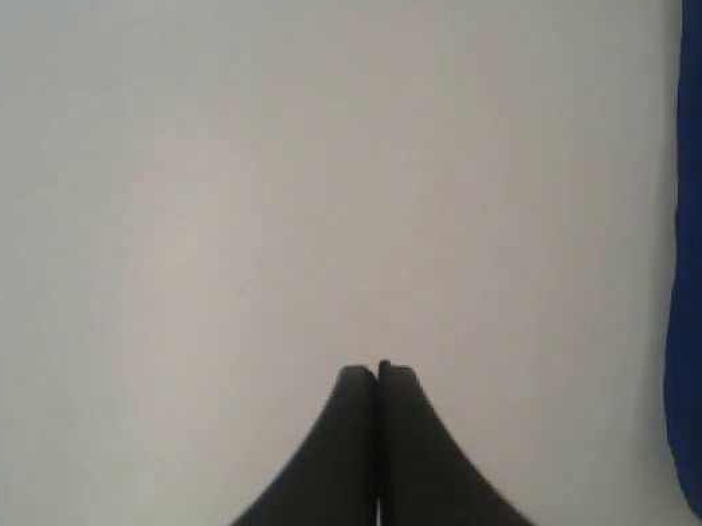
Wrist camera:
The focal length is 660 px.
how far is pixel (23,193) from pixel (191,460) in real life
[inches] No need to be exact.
6 inches.
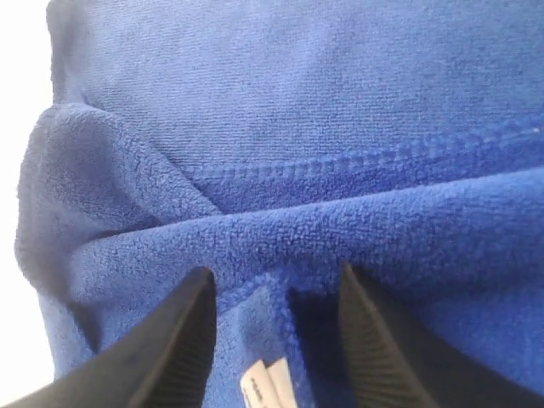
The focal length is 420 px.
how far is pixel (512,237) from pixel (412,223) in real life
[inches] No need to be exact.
1 inch.
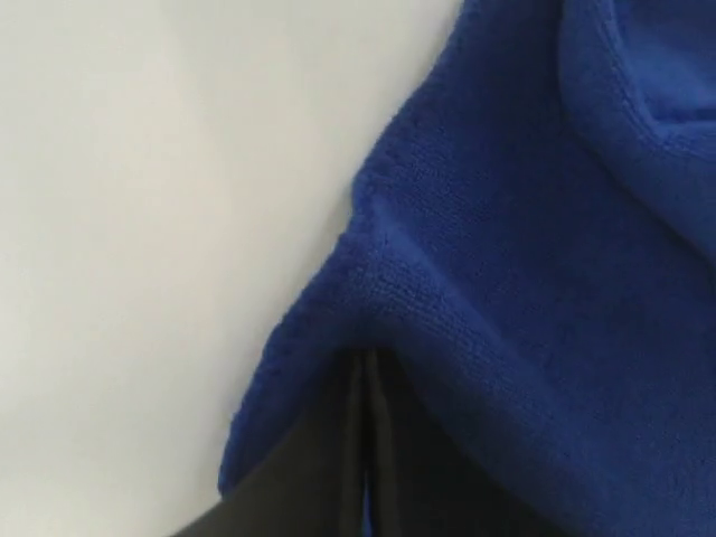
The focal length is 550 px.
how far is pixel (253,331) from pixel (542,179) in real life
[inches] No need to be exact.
3 inches.
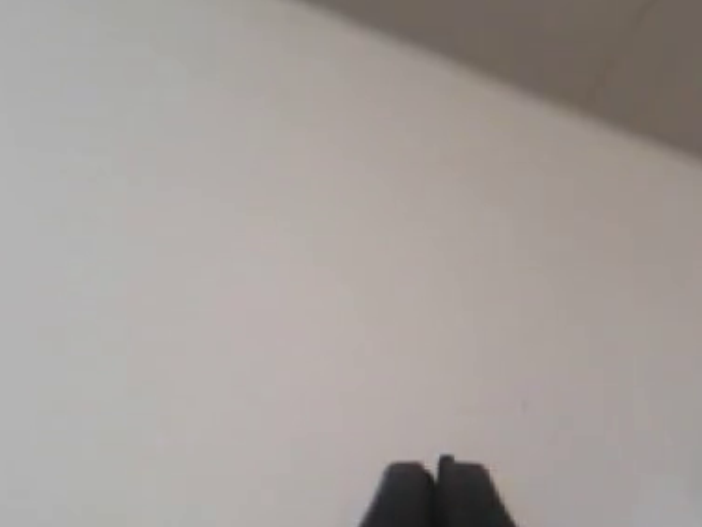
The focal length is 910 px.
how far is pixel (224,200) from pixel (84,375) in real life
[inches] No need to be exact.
6 inches.
